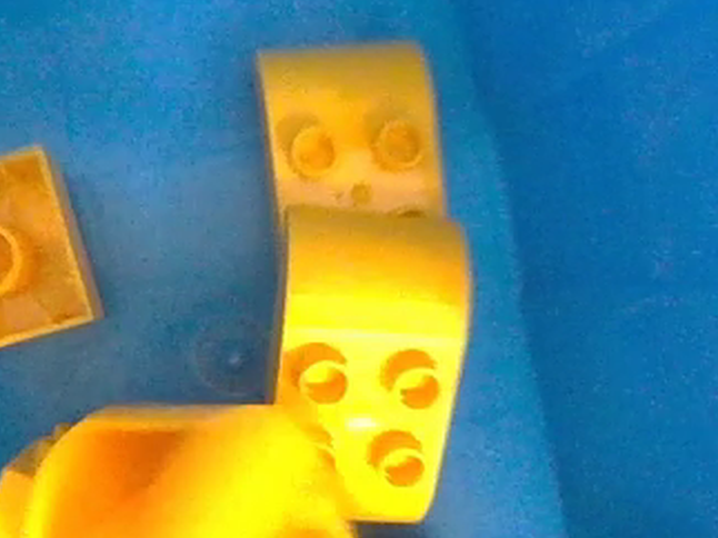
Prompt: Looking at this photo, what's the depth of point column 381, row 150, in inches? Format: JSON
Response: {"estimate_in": 6.3}

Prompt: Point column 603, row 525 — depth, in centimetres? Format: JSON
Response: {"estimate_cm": 17.3}

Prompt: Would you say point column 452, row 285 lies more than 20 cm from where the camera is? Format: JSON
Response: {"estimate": false}

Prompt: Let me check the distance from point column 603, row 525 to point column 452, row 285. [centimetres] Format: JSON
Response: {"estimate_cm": 6.6}

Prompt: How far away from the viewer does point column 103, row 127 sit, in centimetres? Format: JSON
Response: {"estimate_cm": 17.4}

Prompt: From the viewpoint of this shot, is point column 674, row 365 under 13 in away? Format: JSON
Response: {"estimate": true}

